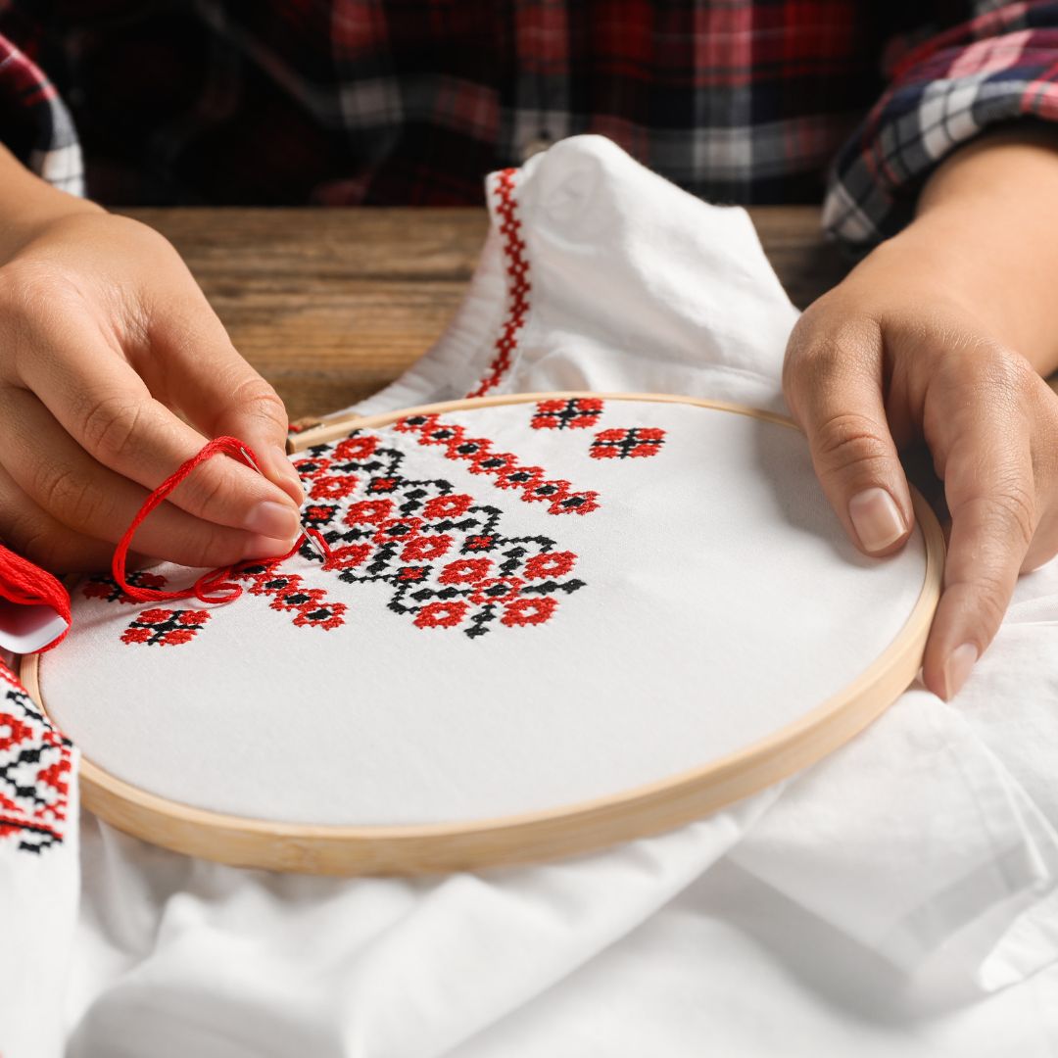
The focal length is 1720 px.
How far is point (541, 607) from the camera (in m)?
0.484
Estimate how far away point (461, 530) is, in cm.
53.0
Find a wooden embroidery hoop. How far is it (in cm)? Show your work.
Location: (547, 823)
Edge pixels: (121, 830), (922, 651)
Apparent span = √((922 − 121)² + (830 − 651)²) = 821 px
Actual span ≈ 20.4 cm
Distance from the camera = focal length × actual span / apparent span = 1720 × 20.4 / 821 = 42.7 cm
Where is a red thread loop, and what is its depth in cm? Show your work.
Location: (214, 577)
Edge pixels: (129, 596), (259, 471)
Apparent span = √((259 − 129)² + (596 − 471)²) = 180 px
Actual span ≈ 5.3 cm
Distance from the camera = focal length × actual span / apparent span = 1720 × 5.3 / 180 = 50.6 cm
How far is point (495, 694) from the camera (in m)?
0.453
